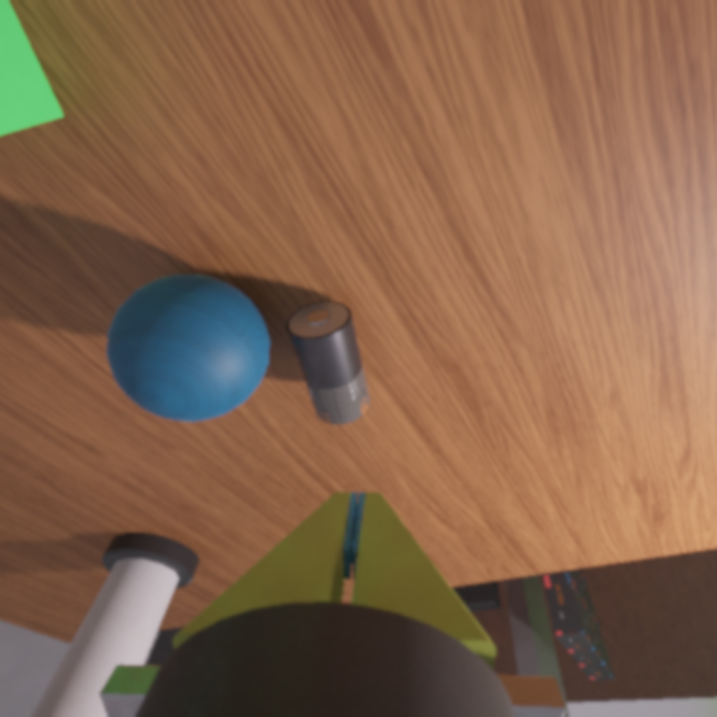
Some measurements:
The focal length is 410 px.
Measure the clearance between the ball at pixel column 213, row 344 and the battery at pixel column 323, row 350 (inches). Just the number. 0.4
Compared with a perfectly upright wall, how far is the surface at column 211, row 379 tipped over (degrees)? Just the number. 52
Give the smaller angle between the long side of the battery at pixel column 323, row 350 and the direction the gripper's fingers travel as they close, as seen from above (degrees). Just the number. 82
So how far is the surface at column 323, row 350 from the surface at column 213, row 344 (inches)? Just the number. 1.9
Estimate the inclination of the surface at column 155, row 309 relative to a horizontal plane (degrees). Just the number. 67
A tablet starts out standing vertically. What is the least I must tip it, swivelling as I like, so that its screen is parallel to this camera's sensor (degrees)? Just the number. 49
